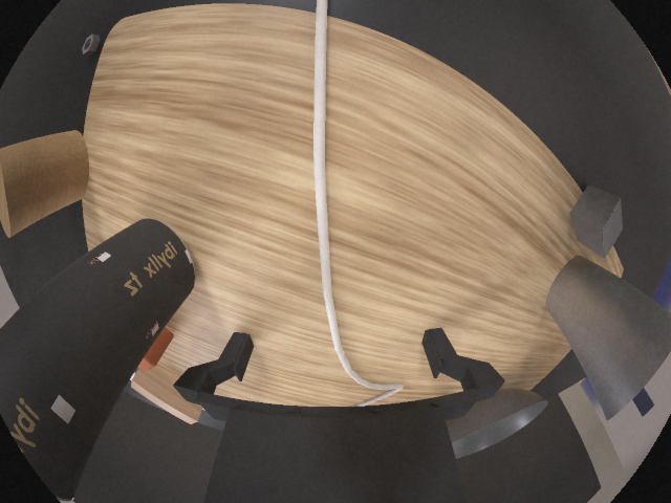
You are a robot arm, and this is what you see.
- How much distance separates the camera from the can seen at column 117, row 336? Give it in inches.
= 2.0
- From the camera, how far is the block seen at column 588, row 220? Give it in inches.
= 3.1
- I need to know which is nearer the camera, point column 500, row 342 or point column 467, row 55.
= point column 467, row 55
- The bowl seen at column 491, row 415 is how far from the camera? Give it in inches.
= 5.2
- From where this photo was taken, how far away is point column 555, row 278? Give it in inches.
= 4.6
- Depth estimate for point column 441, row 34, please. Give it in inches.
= 2.4
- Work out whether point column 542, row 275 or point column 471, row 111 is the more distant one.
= point column 542, row 275
